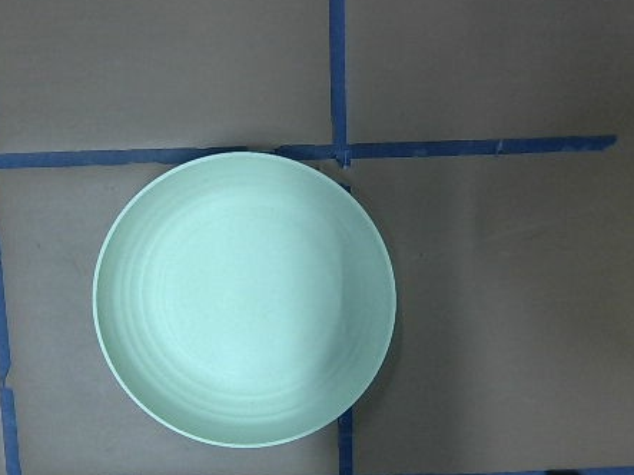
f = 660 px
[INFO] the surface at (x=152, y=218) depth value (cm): 44.3
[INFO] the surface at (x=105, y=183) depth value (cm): 44.7
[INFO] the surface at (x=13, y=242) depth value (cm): 44.9
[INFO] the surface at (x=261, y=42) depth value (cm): 44.0
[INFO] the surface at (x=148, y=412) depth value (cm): 44.4
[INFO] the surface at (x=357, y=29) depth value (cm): 44.2
